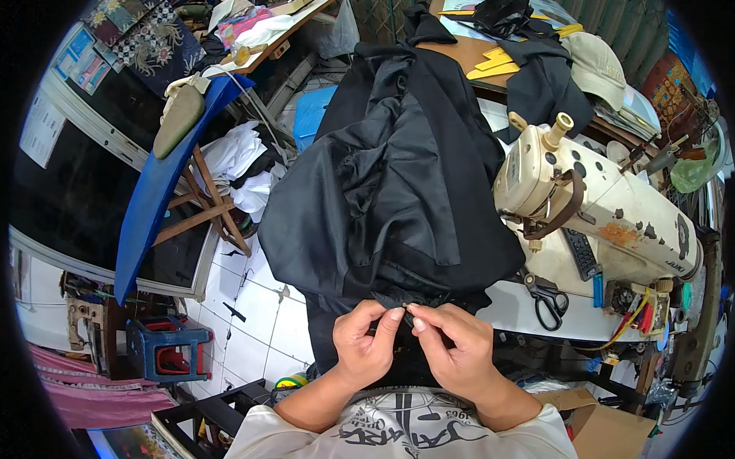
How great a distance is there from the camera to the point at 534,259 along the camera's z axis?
1.096ft

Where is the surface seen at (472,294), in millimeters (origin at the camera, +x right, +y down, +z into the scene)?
(155, 97, 323)

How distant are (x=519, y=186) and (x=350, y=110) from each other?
0.38 m

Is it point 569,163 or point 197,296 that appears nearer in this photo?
point 569,163

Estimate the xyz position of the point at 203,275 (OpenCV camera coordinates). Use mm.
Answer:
(-1092, 304, 1300)

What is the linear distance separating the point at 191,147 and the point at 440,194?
853 mm

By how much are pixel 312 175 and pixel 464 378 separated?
279mm

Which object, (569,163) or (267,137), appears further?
(267,137)

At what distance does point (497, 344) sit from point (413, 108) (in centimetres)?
94.9

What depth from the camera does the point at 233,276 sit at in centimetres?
128.8

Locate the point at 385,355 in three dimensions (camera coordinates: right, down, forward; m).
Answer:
(0.017, 0.131, 0.224)

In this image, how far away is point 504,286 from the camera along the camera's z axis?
33.9cm

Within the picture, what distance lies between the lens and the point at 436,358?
207mm

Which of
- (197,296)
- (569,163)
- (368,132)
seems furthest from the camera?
(197,296)

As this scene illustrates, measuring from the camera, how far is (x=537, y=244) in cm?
22.7

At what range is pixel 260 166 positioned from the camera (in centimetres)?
99.0

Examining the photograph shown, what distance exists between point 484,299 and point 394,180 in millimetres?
223

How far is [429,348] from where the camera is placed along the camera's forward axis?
0.706 ft

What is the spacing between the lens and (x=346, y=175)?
315 mm

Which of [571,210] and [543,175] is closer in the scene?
[571,210]

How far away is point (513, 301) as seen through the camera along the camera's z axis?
32.9cm

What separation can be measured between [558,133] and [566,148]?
34 millimetres

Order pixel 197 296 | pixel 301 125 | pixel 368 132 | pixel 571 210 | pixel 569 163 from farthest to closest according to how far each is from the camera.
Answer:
pixel 197 296 → pixel 301 125 → pixel 368 132 → pixel 569 163 → pixel 571 210
